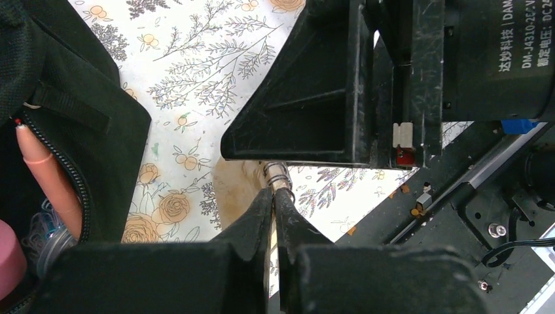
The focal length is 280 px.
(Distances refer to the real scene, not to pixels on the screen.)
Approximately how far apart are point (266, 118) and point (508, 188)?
0.926ft

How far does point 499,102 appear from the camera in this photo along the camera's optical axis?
106 mm

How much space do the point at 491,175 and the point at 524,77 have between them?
0.233 m

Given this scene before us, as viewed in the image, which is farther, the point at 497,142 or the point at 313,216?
the point at 497,142

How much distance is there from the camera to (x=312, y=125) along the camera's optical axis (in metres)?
0.118

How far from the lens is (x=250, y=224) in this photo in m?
0.095

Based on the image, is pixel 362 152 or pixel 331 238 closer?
pixel 362 152

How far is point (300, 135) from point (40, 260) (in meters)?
0.177

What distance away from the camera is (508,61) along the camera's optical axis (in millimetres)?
98

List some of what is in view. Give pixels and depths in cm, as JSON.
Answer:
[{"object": "peach-coloured pen", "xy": [46, 173], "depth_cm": 13.3}, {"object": "spiral-bound notebook", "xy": [277, 175], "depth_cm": 14.9}]

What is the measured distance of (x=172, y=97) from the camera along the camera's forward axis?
272mm

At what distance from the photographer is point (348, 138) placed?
0.311ft

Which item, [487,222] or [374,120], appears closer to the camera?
[374,120]

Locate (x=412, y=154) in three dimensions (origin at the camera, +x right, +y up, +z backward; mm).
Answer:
(50, 2, -105)

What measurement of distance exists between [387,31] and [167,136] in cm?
21.6

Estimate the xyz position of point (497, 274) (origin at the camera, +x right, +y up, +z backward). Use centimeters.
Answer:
(20.9, -10.9, -26.6)

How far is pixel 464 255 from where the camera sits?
27.0 cm

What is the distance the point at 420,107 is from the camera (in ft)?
0.326
